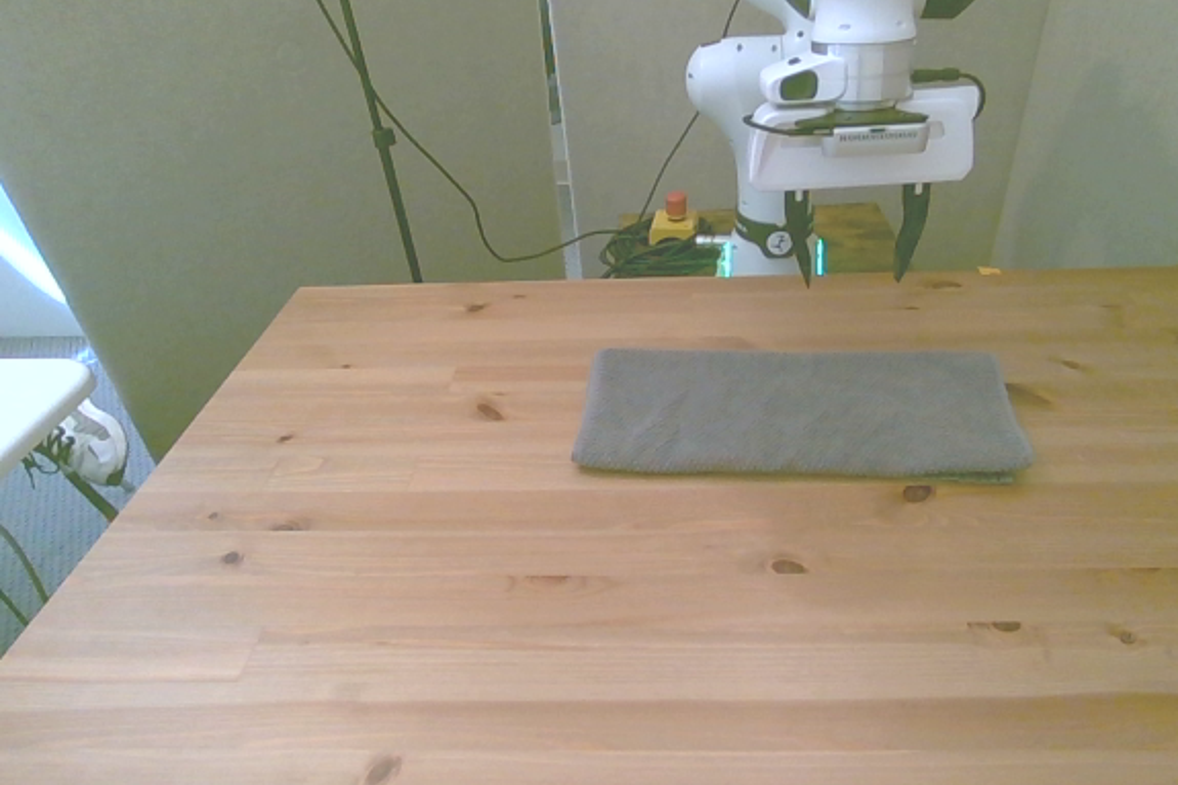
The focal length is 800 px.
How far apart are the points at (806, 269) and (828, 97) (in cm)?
16.7
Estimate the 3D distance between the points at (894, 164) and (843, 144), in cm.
5.0
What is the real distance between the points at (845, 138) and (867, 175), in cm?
3.9
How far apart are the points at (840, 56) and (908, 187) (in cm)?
14.3
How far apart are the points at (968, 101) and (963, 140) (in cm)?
3.3
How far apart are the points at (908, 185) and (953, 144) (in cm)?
5.1
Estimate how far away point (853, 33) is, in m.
0.64
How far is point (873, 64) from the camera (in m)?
0.64
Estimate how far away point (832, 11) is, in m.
0.64
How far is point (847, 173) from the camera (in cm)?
71.0
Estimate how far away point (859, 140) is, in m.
0.70
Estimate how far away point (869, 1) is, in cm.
62.3
